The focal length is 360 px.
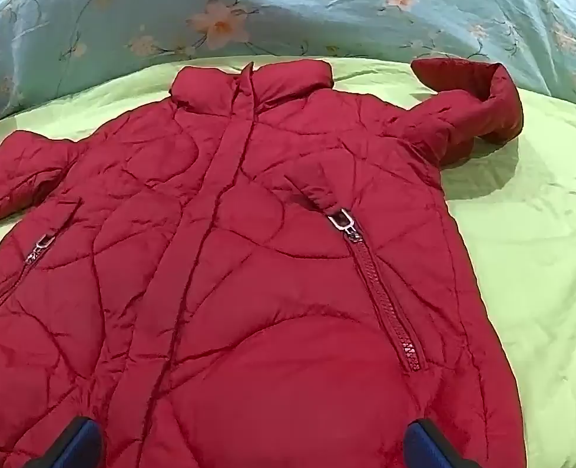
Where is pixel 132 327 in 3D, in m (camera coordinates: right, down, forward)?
(-0.117, 0.067, 0.250)

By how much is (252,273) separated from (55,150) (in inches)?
14.37

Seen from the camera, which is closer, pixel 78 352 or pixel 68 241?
pixel 78 352

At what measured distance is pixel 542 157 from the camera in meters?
0.453

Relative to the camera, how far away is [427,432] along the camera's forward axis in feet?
0.305

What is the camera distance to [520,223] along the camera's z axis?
1.123ft

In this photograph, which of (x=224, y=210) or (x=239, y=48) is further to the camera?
(x=239, y=48)

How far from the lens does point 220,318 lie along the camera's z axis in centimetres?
23.9

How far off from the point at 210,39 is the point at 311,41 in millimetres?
182

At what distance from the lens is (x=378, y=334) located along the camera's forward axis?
0.694 feet

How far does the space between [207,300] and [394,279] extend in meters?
0.134

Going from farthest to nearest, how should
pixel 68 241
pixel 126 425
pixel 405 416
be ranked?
pixel 68 241 → pixel 126 425 → pixel 405 416

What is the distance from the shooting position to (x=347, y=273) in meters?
0.257

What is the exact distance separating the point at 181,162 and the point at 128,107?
27.8cm

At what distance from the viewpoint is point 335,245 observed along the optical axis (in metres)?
0.283

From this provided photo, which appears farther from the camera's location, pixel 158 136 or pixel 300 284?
pixel 158 136

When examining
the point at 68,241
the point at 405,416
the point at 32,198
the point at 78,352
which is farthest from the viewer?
the point at 32,198

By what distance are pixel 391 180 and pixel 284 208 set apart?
11.0 cm

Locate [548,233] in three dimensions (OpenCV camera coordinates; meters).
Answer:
(0.289, -0.018, 0.332)

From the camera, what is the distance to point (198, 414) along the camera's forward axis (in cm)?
18.3

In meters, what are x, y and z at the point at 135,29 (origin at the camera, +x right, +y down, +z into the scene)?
(-0.268, -0.407, 0.574)

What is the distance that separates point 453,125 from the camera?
33.6 cm

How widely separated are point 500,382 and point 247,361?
0.486 ft
